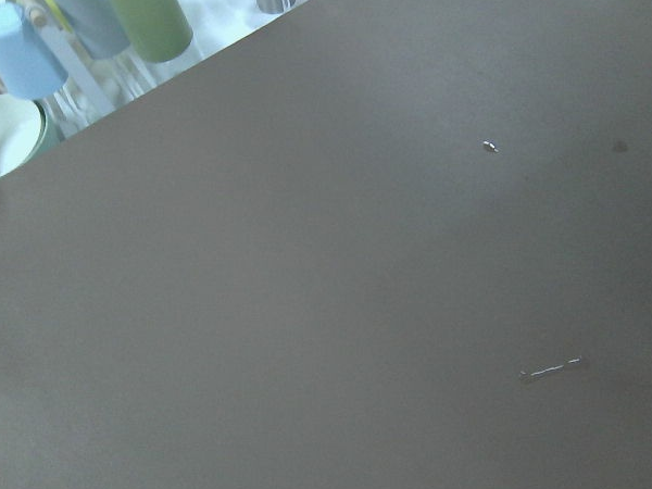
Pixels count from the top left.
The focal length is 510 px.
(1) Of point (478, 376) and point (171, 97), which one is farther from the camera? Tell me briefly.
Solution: Point (171, 97).
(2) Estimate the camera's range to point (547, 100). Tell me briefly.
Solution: It's about 46.0 cm away.
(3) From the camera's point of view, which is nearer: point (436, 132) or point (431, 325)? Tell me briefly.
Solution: The nearer one is point (431, 325).
